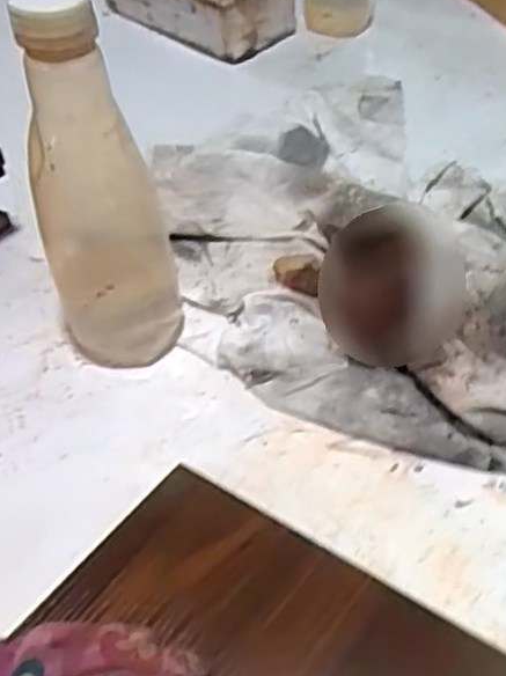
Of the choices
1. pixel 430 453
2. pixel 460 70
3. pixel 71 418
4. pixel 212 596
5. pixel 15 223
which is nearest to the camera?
pixel 212 596

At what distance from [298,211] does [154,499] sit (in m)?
0.28

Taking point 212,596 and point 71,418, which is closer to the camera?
point 212,596

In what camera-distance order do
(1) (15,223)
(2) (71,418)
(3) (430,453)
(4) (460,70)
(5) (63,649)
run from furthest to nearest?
(4) (460,70), (1) (15,223), (2) (71,418), (3) (430,453), (5) (63,649)

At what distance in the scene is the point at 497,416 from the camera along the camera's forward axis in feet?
1.50

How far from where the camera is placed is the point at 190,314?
1.944 ft

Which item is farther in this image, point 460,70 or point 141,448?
point 460,70

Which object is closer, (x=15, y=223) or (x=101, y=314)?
(x=101, y=314)

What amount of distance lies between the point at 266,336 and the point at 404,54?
0.47 metres

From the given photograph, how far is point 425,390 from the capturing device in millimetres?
498

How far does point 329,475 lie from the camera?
1.560 ft

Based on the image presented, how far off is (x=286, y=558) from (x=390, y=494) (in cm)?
8.0

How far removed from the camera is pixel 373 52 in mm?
854

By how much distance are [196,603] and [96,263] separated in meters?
0.26

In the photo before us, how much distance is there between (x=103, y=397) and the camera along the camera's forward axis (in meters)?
0.54

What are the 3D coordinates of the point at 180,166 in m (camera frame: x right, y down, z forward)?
(-0.059, -0.144, 0.692)

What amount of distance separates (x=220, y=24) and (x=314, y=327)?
0.43 meters

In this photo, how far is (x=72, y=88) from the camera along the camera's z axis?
1.464ft

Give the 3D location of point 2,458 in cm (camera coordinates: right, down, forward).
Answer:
(-15.4, 7.7, 51.1)

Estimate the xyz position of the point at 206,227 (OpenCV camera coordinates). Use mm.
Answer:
(-34, -84, 624)

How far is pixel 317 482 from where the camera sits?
0.47 metres

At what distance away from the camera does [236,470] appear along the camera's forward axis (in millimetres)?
483

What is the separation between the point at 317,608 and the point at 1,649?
6.01 inches
